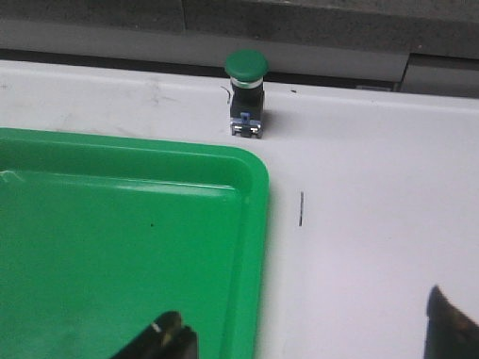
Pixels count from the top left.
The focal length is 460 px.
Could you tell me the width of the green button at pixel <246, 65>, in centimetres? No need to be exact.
Roughly 4 cm.
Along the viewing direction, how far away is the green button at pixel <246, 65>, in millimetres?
Roughly 402 mm.
